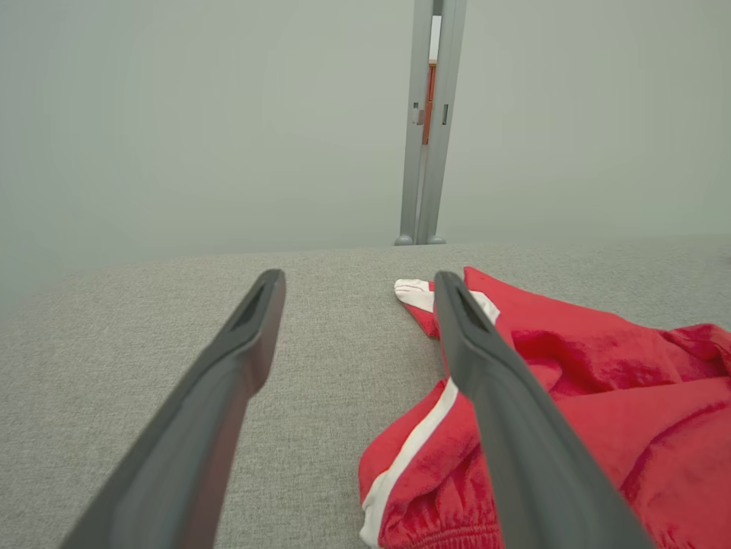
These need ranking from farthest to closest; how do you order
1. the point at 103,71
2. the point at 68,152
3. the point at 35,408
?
the point at 68,152 > the point at 103,71 > the point at 35,408

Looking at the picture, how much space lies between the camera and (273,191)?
2.309 ft

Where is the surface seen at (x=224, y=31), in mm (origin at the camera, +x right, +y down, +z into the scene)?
(-224, -388, 559)

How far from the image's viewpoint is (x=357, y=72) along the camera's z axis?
2.023ft

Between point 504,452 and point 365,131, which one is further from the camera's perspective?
point 365,131

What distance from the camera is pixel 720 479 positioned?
0.19 metres

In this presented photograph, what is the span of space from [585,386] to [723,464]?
7.9cm

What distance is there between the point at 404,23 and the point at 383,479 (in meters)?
0.66

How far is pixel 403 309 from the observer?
33.9cm

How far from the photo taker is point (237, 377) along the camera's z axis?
0.236 feet

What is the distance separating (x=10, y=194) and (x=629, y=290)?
978 mm

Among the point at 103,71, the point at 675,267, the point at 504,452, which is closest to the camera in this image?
the point at 504,452

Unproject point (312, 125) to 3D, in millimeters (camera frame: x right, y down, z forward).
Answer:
(-94, -268, 651)

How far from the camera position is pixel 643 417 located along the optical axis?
19.5 cm

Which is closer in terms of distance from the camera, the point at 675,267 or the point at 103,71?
the point at 675,267

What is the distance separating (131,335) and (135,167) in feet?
1.56

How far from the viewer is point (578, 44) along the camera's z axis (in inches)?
24.72

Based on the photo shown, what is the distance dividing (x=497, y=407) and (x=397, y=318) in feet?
0.84

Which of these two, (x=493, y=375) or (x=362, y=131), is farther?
(x=362, y=131)

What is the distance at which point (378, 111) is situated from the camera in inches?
25.81

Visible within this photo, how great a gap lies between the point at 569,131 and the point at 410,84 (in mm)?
323

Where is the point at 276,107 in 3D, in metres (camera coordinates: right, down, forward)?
(-0.155, -0.292, 0.627)

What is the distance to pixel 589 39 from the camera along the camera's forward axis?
2.052 feet
